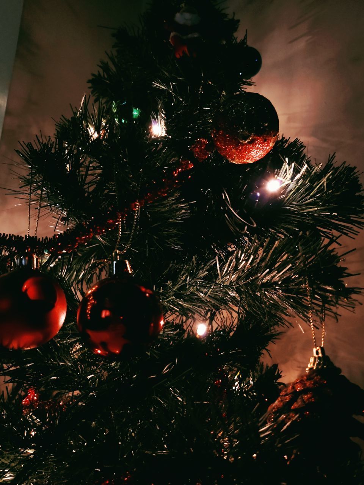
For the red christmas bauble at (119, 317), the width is 0.057 m.
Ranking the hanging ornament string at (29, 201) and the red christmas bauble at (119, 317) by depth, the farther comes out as the hanging ornament string.
